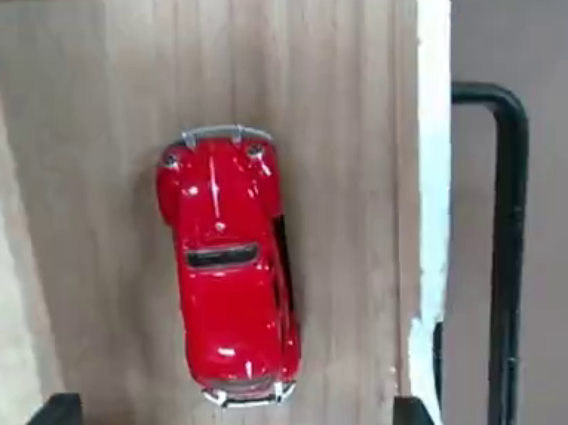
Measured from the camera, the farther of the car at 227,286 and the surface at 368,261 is the surface at 368,261.
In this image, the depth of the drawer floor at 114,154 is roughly 0.231 m.
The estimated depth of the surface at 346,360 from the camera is 0.253 m.
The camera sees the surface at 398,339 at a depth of 0.208 m.
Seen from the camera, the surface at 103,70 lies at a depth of 0.222 m.
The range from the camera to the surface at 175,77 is 0.221 m.
